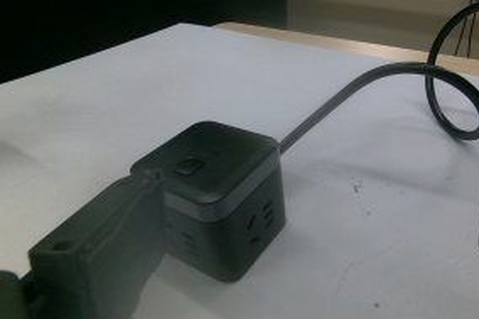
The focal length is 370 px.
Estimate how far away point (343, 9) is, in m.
1.54
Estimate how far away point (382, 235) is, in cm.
21.0
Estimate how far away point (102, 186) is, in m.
0.27
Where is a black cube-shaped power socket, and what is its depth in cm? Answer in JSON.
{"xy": [216, 161], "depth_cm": 18.2}
